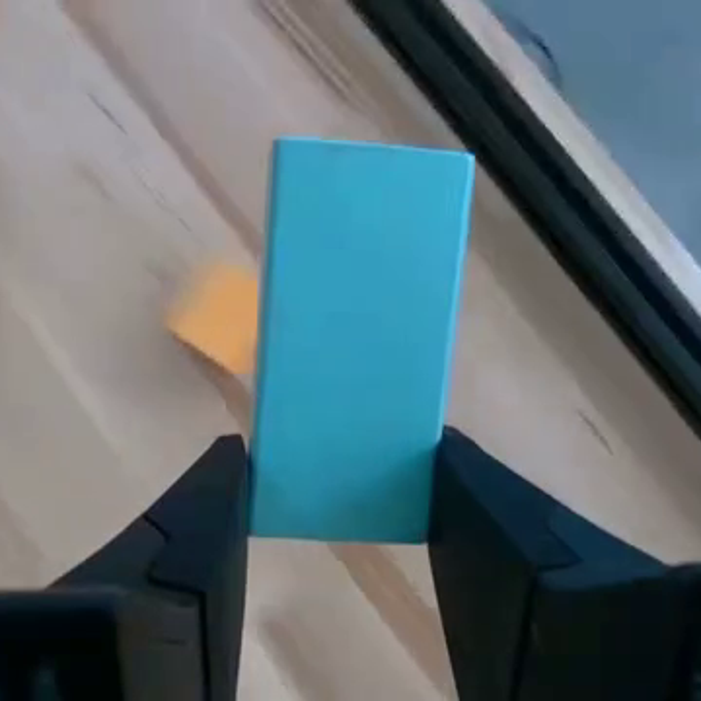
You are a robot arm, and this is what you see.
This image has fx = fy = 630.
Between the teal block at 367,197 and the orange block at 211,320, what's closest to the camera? The teal block
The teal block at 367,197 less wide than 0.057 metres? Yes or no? Yes
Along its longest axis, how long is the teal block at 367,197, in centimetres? Around 5.6 centimetres
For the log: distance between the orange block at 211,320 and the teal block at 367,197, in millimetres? Around 137 millimetres
